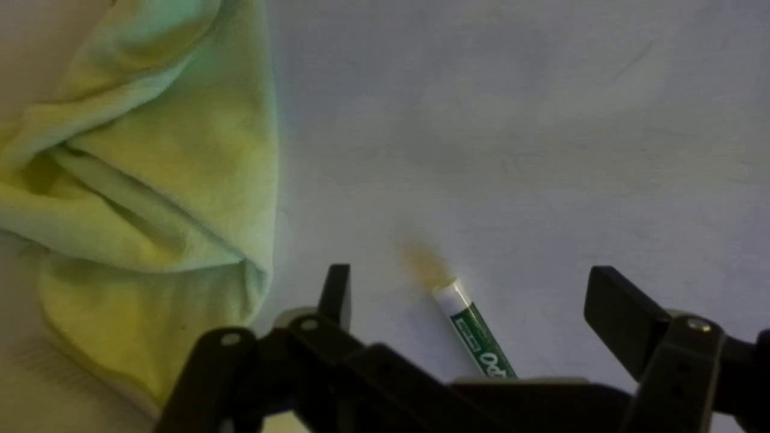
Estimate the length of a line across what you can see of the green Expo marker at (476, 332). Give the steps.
Real size: about 1.7 cm
Opposite edges: (462, 341), (487, 326)
Apparent size = sqrt((487 - 462)^2 + (341 - 326)^2) = 29 px
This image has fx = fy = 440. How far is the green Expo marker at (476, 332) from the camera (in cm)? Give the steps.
Depth = focal length * real size / apparent size = 440 * 1.7 / 29 = 25.8 cm
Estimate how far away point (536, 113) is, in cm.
25.2
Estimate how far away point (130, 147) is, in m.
0.244
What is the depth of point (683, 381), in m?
0.087
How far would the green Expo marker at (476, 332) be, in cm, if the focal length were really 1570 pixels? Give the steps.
Depth = focal length * real size / apparent size = 1570 * 1.7 / 29 = 92.0 cm
